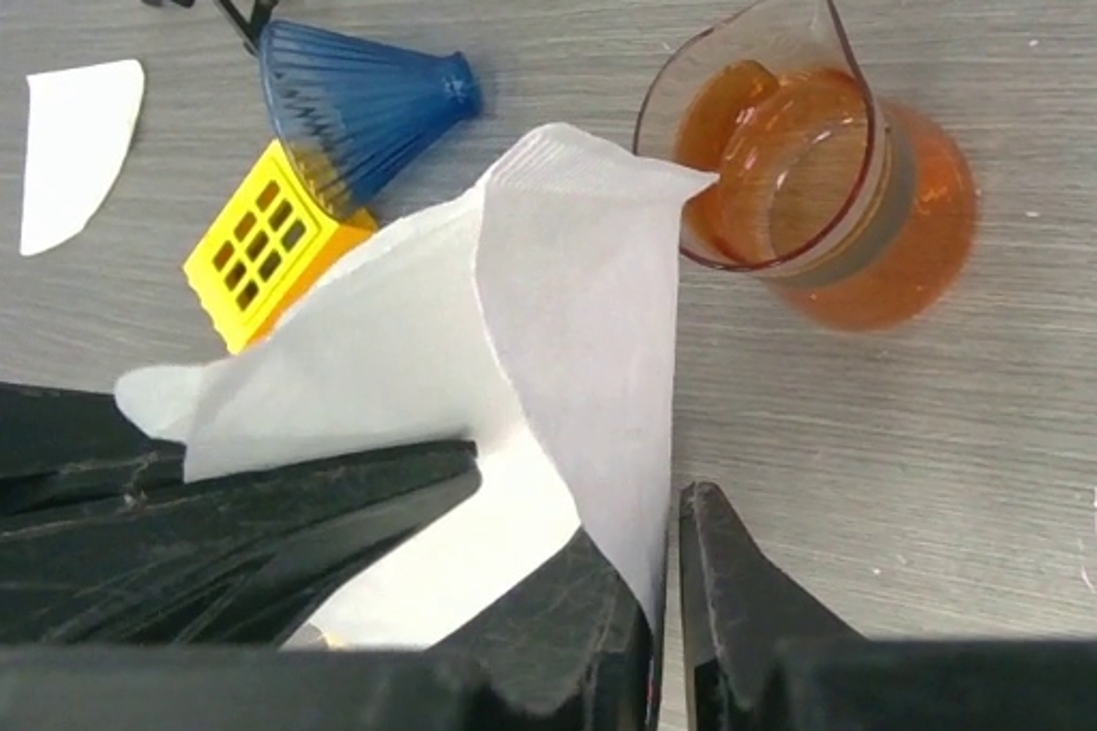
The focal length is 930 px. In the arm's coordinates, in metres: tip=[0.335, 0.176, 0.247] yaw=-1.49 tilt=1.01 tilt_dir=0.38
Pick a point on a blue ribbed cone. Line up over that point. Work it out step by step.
Blue ribbed cone: pixel (363, 97)
Going straight down, the gripper lands at: (933, 473)
Offset right in the image ≈ -0.234 m
Offset up in the image ≈ 0.168 m
Image right, in the arm's axes = (cos(yaw), sin(yaw)) = (cos(-1.49), sin(-1.49)) = (0.081, -0.997)
Image up, in the arm's axes = (-sin(yaw), cos(yaw)) = (0.997, 0.081)
Move = offset right × image right + offset up × image up = -0.234 × (0.081, -0.997) + 0.168 × (0.997, 0.081) = (0.149, 0.247) m
Goal = tip + move = (0.335, 0.176) + (0.149, 0.247) = (0.484, 0.423) m
Length of the move = √(0.149² + 0.247²) = 0.288 m
Lined up already (within 0.02 m)? 0.288 ≥ 0.02, so no
